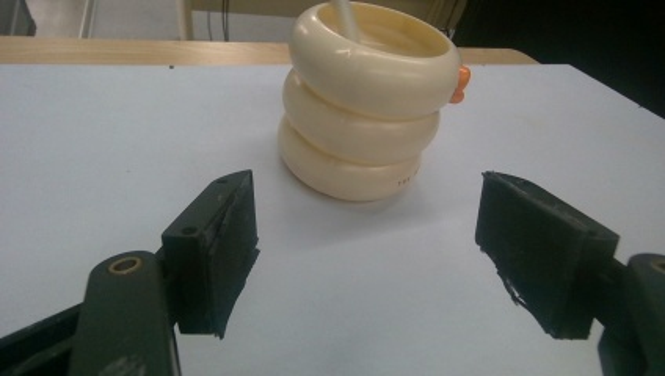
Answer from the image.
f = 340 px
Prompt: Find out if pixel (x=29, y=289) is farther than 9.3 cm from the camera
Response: Yep

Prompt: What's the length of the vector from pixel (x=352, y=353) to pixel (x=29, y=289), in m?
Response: Around 0.145 m

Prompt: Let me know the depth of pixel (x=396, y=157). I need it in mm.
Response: Around 200 mm

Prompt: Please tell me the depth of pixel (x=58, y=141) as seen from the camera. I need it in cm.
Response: Around 21.6 cm

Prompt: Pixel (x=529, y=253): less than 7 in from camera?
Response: Yep

